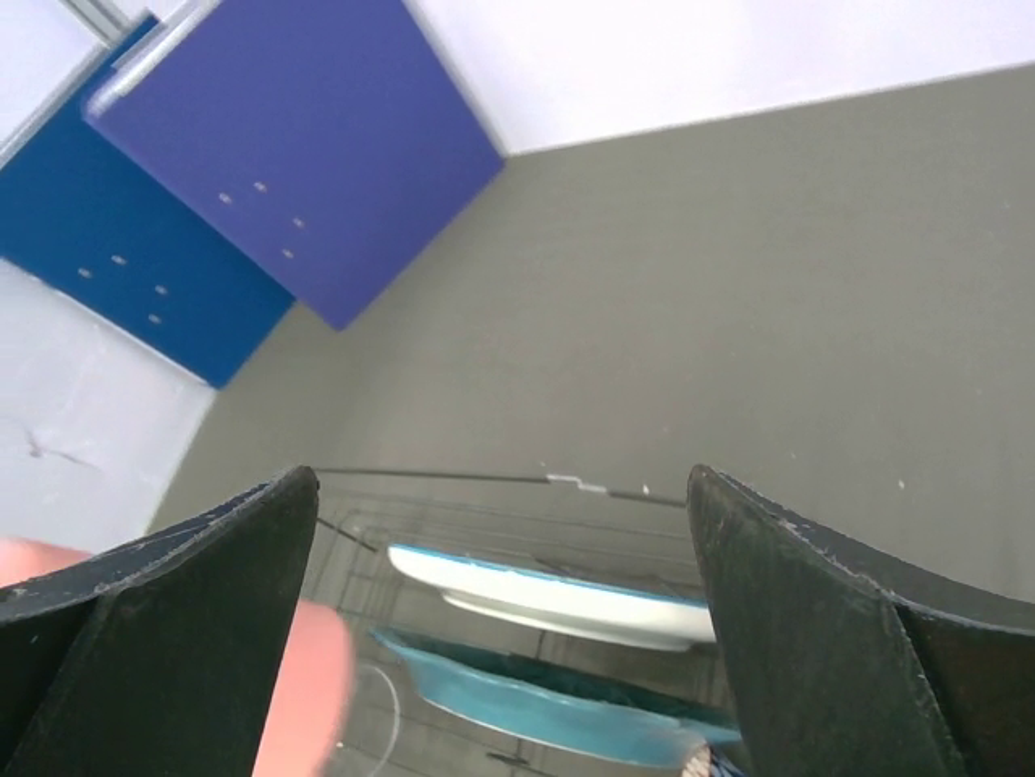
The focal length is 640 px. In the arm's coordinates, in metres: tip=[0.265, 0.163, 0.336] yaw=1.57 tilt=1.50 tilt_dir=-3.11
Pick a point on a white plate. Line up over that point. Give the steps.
White plate: at (623, 615)
Spot straight below the gripper: (670, 637)
Offset right in the image ≈ -0.015 m
Offset up in the image ≈ 0.006 m
Image right, in the arm's axes = (cos(yaw), sin(yaw)) = (cos(1.57), sin(1.57)) = (0.001, 1.000)
Image up, in the arm's axes = (-sin(yaw), cos(yaw)) = (-1.000, 0.001)
Move = offset right × image right + offset up × image up = -0.015 × (0.001, 1.000) + 0.006 × (-1.000, 0.001) = (-0.006, -0.015) m
New position = tip + move = (0.265, 0.163) + (-0.006, -0.015) = (0.259, 0.148) m
Distance to move = √((-0.006)² + (-0.015)²) = 0.016 m
Lined up before the move (within 0.02 m)? 0.016 < 0.02, so yes
